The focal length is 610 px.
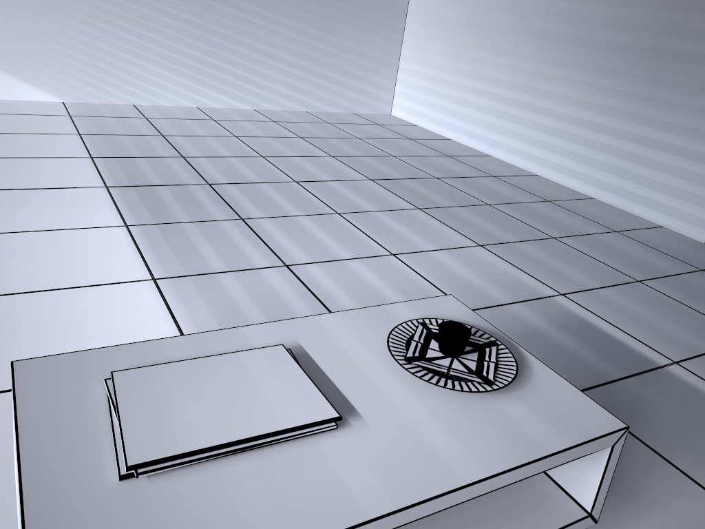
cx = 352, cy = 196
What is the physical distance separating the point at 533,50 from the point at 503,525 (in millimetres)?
4591

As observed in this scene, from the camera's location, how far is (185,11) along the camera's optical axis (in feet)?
18.6

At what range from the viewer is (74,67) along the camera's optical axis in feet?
17.6

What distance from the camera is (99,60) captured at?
5462 mm

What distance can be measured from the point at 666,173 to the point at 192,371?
157 inches

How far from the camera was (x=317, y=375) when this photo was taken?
4.56ft

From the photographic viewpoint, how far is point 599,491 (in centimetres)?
140

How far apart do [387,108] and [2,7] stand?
3.98 metres

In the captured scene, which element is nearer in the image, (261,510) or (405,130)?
(261,510)

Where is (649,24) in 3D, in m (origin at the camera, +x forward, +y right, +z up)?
(4.36, 2.14, 1.24)

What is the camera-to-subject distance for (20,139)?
416 centimetres

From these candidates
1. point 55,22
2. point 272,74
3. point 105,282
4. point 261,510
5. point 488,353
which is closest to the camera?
point 261,510

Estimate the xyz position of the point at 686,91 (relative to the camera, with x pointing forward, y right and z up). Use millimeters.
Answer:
(4153, 2283, 718)

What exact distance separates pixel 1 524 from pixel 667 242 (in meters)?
3.92

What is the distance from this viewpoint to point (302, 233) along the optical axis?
325cm

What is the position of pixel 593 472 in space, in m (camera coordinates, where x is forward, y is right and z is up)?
(1.41, 0.56, -0.64)

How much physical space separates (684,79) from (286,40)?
3.73 meters

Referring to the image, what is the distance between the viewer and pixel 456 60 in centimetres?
617

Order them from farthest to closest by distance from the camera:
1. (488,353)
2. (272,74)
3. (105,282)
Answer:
1. (272,74)
2. (105,282)
3. (488,353)

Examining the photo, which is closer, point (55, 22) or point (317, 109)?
point (55, 22)

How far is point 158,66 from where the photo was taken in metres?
5.73

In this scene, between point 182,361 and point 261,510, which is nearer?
point 261,510

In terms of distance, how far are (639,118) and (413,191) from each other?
1.77 m
